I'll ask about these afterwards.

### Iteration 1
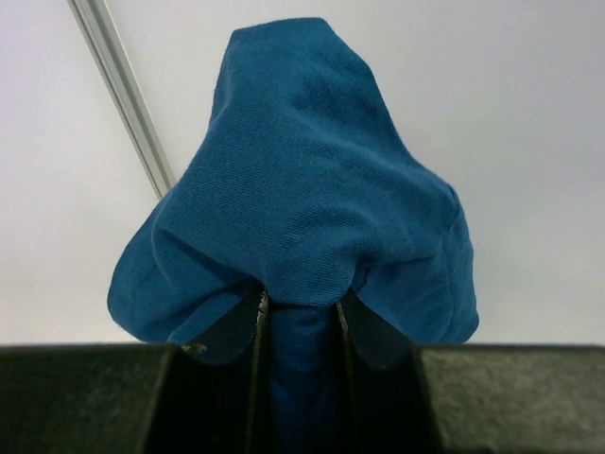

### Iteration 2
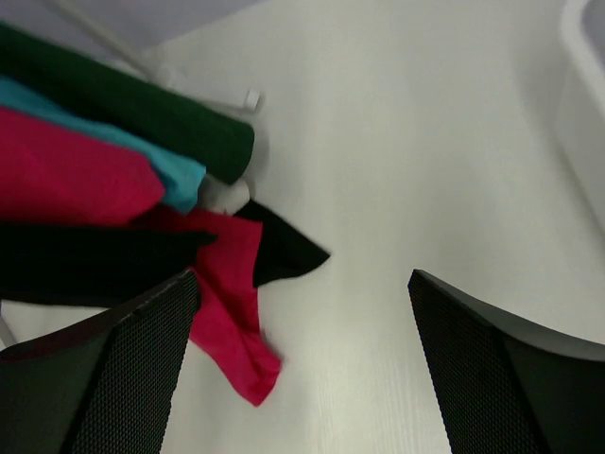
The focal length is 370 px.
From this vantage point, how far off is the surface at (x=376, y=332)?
Somewhere near 40.8 cm.
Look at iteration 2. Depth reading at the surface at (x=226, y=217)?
I'd estimate 46.4 cm.
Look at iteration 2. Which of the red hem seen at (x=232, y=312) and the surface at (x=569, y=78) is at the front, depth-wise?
It's the surface at (x=569, y=78).
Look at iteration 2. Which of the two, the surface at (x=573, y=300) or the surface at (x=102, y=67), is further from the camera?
I'd go with the surface at (x=573, y=300).
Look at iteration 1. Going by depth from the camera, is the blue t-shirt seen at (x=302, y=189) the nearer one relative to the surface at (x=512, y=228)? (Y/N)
Y
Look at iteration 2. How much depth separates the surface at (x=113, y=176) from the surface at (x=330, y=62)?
Estimated 19.8 cm.
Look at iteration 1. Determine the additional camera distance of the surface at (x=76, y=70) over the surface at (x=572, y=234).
Close to 10.1 cm.
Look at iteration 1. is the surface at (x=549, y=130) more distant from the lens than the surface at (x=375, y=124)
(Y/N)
Y
